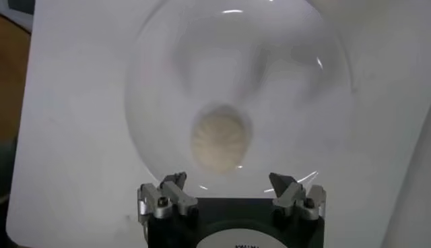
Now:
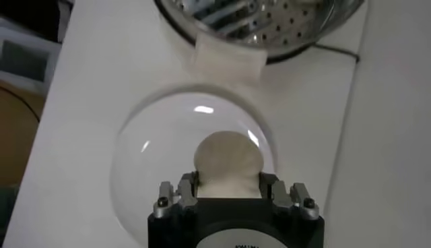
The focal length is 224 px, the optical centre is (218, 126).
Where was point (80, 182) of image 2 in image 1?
[92, 112]
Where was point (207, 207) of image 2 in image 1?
on the gripper
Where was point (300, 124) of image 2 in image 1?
[386, 34]
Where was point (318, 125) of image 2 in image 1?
[413, 35]
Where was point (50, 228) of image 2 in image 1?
[62, 165]
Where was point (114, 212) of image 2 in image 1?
[134, 149]
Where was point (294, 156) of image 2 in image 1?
[373, 82]
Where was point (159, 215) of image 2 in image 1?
on the gripper
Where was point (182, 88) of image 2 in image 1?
out of view
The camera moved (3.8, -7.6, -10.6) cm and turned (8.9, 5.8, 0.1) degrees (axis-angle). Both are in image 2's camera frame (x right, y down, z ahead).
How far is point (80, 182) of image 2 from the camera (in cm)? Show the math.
Same point in image 1: (92, 112)
Lens distortion: small
Without the rotation = (92, 112) rotated by (-8.9, -5.8, -0.1) degrees = (60, 147)
Parallax in y = 147 - 182 = -35 px
Pixels from centre = 147 - 126 = 21 px
Depth = (focal length × move down - pixels from centre × move ahead) / parallax = (224 × (-7.6) - 21 × (-10.6)) / (-35) = (-1702.4 - (-222.6)) / (-35) = -1479.8 / (-35) = 42.3 cm
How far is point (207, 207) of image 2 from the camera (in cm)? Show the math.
Same point in image 1: it moves with the camera, so can't triangulate
Depth ≈ 15.6 cm
